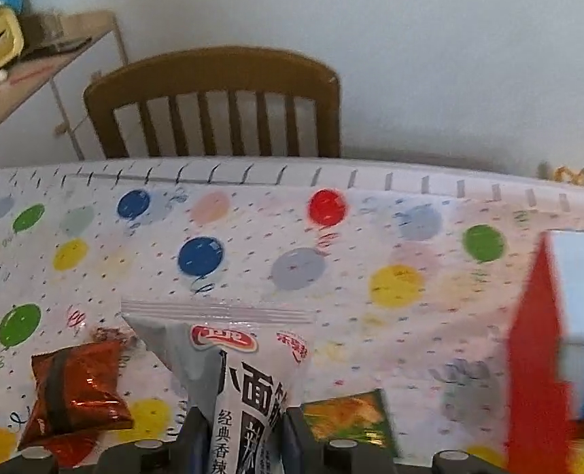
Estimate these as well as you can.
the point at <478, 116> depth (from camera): 113.5 cm
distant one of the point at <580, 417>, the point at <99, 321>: The point at <99, 321>
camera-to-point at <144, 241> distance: 48.5 cm
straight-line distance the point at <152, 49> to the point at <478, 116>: 79.2 cm
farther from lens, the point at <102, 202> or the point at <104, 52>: The point at <104, 52>
